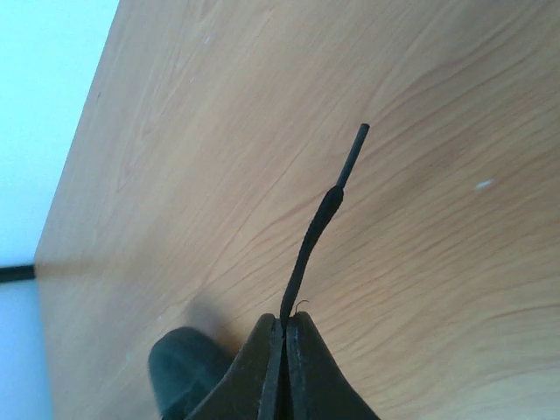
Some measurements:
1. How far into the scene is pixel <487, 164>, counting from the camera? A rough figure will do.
14 cm
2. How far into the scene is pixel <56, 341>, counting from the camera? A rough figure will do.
64 cm
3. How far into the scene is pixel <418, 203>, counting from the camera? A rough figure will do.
16 cm
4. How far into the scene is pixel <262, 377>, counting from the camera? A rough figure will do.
6 cm
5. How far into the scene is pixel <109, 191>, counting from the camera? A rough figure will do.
45 cm
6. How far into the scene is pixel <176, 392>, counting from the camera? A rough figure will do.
24 cm
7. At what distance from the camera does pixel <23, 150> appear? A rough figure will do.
56 cm
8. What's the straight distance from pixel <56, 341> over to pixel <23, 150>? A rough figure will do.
36 cm
